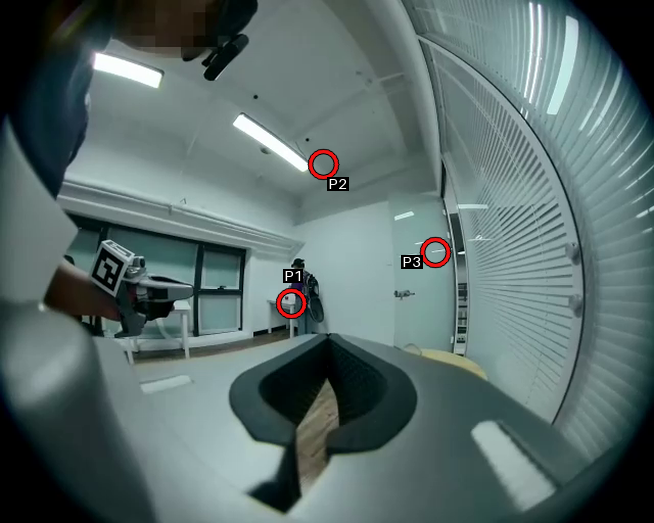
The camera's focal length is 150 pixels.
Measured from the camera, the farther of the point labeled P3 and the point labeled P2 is the point labeled P2.
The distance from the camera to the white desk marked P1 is 8.9ft.
